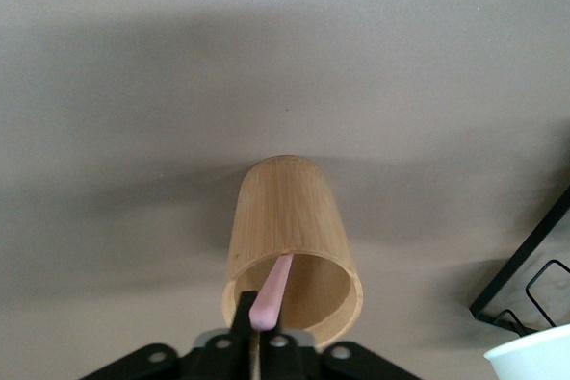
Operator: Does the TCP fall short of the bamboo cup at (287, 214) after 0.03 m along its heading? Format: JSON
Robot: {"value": true}
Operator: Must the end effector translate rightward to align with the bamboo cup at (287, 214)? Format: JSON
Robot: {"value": true}
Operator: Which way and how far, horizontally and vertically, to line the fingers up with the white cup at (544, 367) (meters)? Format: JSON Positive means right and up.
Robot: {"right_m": 0.199, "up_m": -0.093}
